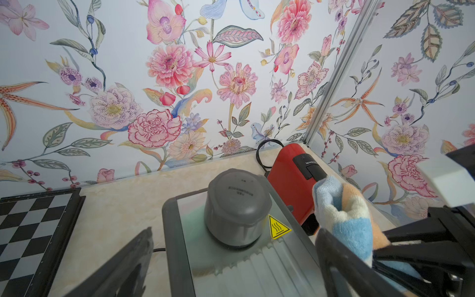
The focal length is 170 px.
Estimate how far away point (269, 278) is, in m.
0.167
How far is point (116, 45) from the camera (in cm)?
37.0
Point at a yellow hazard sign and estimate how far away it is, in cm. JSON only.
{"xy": [279, 229], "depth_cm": 20.7}
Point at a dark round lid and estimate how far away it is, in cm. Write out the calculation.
Pixel: (240, 198)
Edge pixels: (209, 185), (270, 208)
Span in the image = √((270 - 209)² + (208 - 185)²) = 65 px
Actual span ≈ 7.0 cm
Distance = focal length × actual span / span in the image = 170 × 7.0 / 65 = 18.3 cm
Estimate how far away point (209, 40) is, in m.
0.451
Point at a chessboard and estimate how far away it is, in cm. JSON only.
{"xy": [38, 217], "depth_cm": 38.7}
